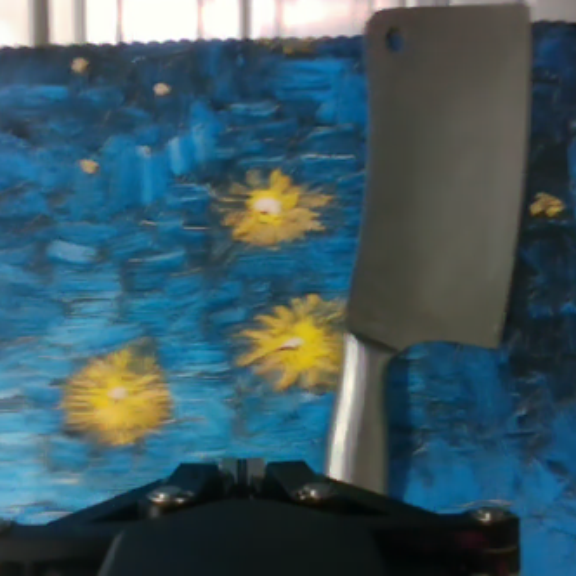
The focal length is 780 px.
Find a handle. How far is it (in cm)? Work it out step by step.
Position in the image: (360, 425)
Endpoints: (335, 410), (385, 415)
Apparent size = √((385 − 335)² + (415 − 410)²) = 50 px
Real size ≈ 2.4 cm
Distance from the camera = focal length × real size / apparent size = 780 × 2.4 / 50 = 37.4 cm
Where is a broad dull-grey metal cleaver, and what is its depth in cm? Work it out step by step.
Position in the image: (448, 54)
Endpoints: (360, 241), (514, 254)
Apparent size = √((514 − 360)² + (254 − 241)²) = 155 px
Real size ≈ 8.0 cm
Distance from the camera = focal length × real size / apparent size = 780 × 8.0 / 155 = 40.3 cm
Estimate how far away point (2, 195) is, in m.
0.382
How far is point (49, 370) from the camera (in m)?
0.384
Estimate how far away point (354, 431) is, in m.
0.380
